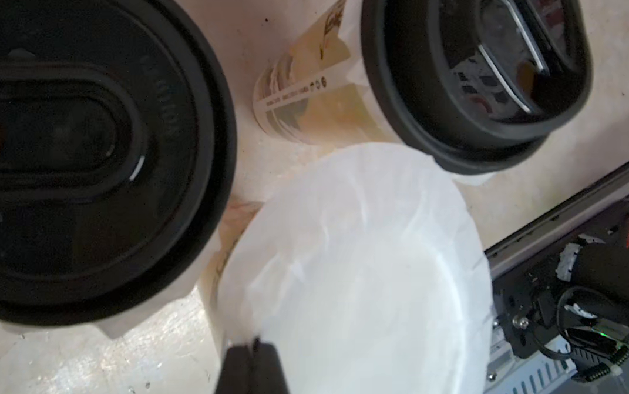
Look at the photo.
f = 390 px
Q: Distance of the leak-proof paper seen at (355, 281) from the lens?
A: Roughly 4.3 inches.
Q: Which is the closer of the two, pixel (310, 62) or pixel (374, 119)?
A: It's pixel (374, 119).
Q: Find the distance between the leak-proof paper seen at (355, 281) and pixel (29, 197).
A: About 3.2 inches.
